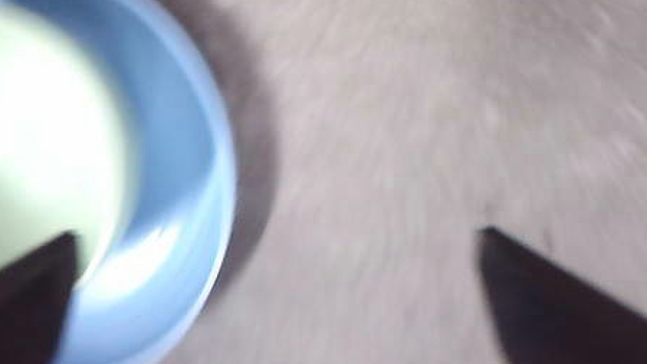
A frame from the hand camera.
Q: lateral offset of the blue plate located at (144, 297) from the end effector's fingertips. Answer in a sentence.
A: The lateral shift required before the jaws line up with the blue plate is 6.2 centimetres left.
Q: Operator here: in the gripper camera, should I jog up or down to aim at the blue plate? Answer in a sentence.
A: In this camera frame, the fingers aim at the blue plate once they move down.
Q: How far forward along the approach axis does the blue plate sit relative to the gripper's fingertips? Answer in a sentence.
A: Ignoring sideways offset, the blue plate is ahead of the fingertips along the tool axis by 14.0 centimetres.
